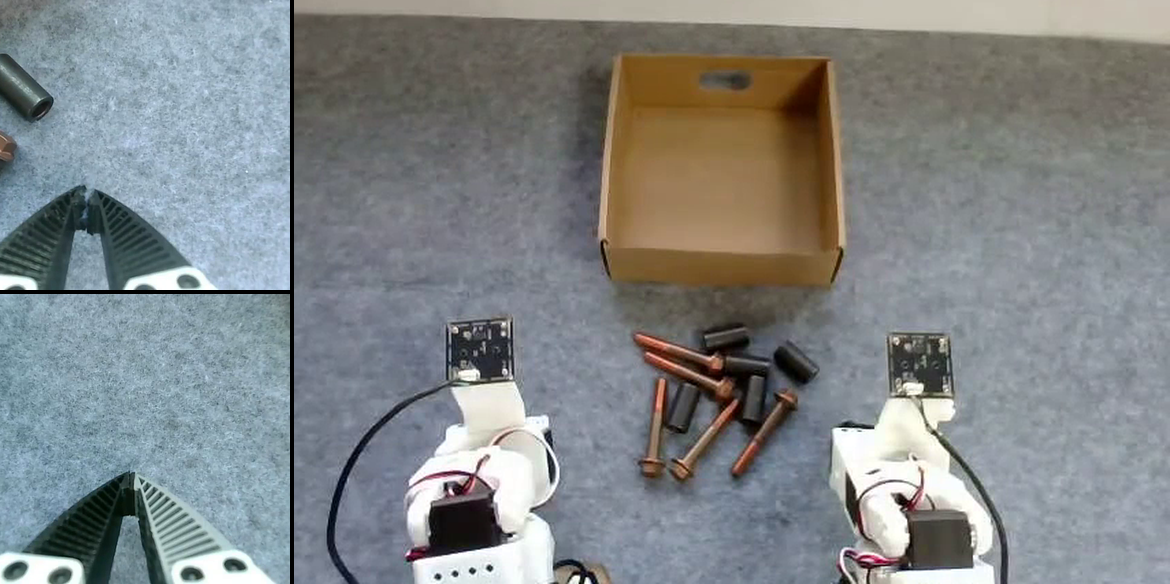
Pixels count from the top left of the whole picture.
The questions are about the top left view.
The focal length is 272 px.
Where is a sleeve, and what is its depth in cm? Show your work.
Pixel: (17, 87)
Edges: (6, 98), (29, 74)
Size in the image = √((29 − 6)² + (98 − 74)²) = 33 px
True size ≈ 1.7 cm
Distance from the camera = focal length × true size / size in the image = 272 × 1.7 / 33 = 14.0 cm
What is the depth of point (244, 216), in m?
0.136
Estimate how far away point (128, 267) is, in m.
0.084
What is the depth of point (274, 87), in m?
0.144
